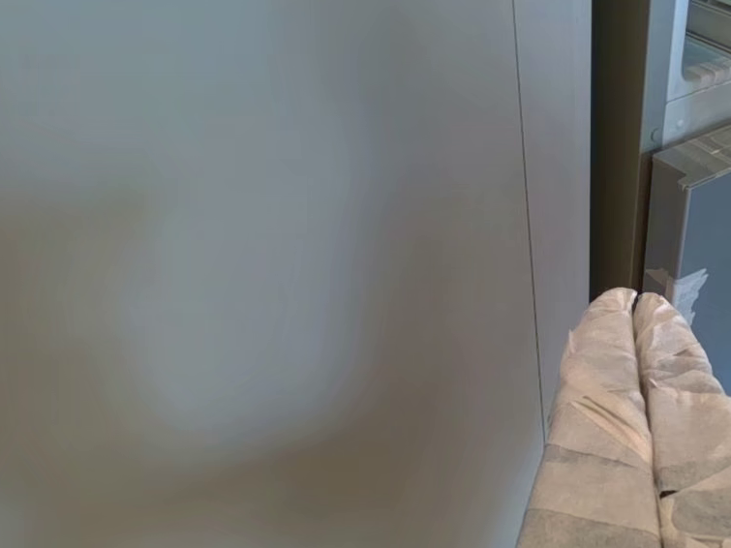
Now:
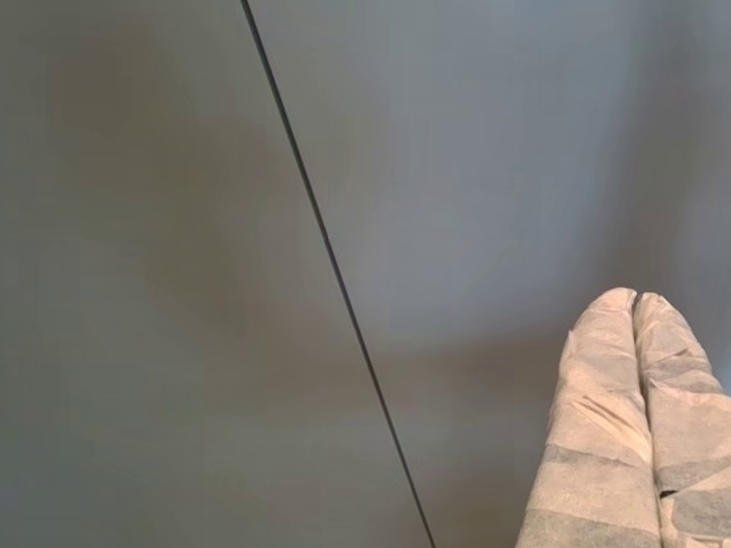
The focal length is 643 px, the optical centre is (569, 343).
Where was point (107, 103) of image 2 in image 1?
out of view
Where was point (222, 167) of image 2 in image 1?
out of view
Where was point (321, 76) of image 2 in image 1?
out of view
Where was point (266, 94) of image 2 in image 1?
out of view
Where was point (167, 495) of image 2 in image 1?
out of view
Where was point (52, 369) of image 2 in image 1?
out of view
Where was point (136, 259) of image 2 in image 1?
out of view
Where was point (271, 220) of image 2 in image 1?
out of view
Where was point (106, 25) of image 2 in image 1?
out of view
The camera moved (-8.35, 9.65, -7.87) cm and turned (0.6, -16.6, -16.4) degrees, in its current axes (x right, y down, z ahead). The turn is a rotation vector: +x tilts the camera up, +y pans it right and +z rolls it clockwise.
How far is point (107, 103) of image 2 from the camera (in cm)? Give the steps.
In image 1: out of view, so can't triangulate
Depth by eye: about 44.4 cm
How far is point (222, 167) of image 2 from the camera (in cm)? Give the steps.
In image 1: out of view, so can't triangulate
Depth by eye: about 49.2 cm
